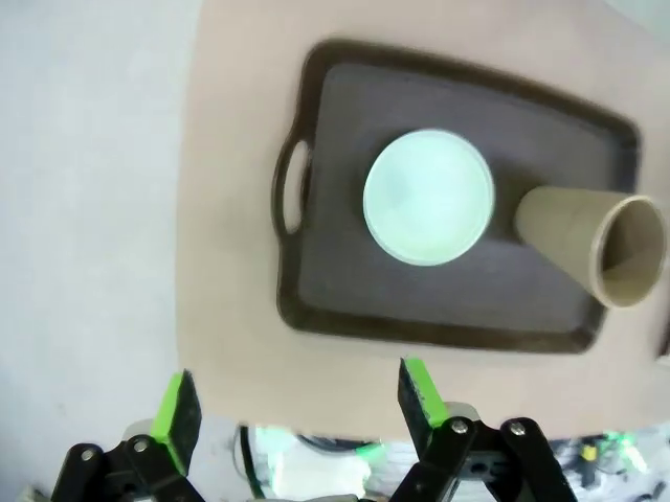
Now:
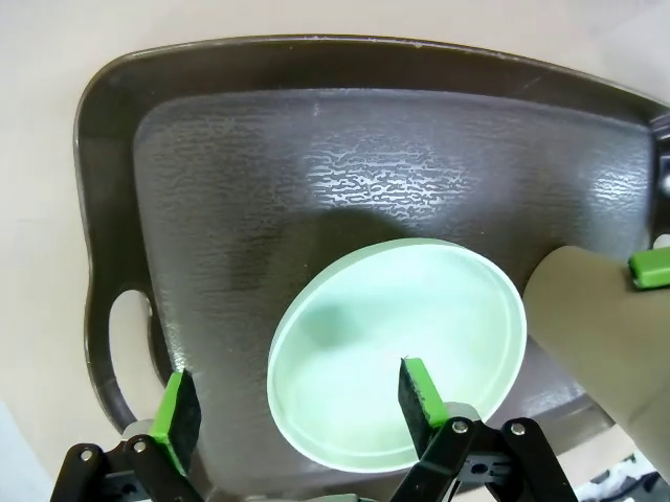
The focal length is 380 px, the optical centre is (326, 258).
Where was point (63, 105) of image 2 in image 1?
[287, 56]
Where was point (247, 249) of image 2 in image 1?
[363, 142]
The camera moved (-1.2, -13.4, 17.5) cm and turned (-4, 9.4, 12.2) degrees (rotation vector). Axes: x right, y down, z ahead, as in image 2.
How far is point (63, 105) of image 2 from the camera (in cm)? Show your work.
In image 1: (287, 56)
Lens distortion: too large to triangulate
Depth by eye ≈ 14.1 cm
